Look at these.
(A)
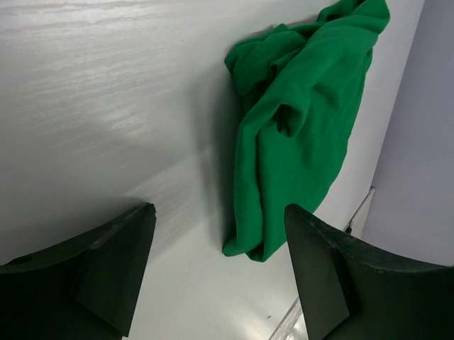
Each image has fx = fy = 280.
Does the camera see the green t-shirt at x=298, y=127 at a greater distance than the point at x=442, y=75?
no
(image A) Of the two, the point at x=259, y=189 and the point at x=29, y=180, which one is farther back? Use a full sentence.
Between the point at x=259, y=189 and the point at x=29, y=180, the greater distance from the camera belongs to the point at x=259, y=189.
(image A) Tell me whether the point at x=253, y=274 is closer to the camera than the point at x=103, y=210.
no
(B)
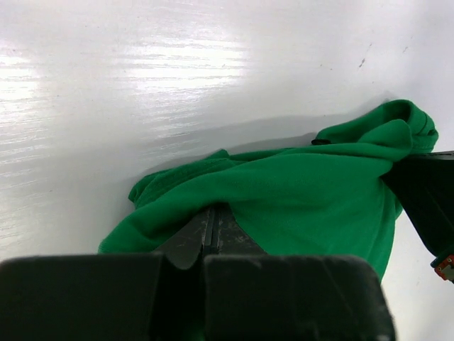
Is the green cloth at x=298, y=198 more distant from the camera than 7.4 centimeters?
yes
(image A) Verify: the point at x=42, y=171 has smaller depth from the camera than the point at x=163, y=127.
yes
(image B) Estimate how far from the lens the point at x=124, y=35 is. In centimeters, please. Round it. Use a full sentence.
Along the camera's viewing axis, the point at x=124, y=35 is 11 centimeters out.
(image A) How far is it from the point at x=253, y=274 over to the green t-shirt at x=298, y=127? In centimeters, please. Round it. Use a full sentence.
The direct distance between the point at x=253, y=274 and the green t-shirt at x=298, y=127 works out to 20 centimeters.
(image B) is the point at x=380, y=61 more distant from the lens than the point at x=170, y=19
yes
